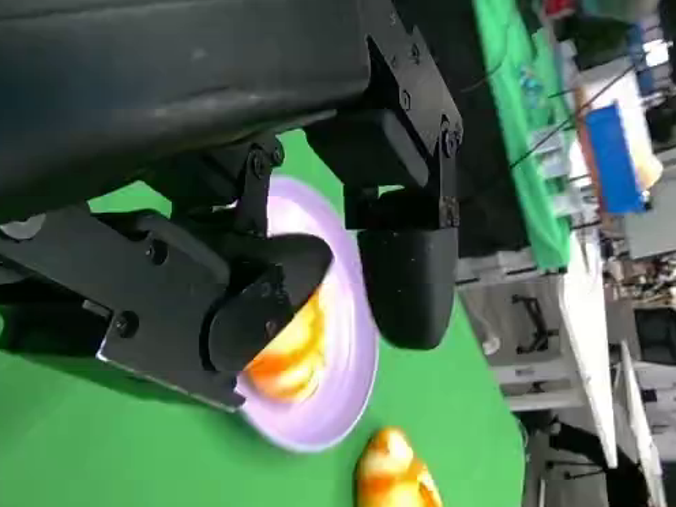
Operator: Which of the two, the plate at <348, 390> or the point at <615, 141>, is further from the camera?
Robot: The point at <615, 141>.
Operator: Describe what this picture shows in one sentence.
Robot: A black robot gripper is held over a pale purple plate with an orange and yellow item on it, while a similar item lies nearby on a green surface and a cluttered room is visible behind.
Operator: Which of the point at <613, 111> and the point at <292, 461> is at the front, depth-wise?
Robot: The point at <292, 461>.
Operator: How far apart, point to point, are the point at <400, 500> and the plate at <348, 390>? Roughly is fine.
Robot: 102 mm.
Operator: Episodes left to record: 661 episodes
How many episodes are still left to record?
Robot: There are 661 episodes left to record.
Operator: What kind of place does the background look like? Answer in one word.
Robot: Lab
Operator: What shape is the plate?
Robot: The plate is round.
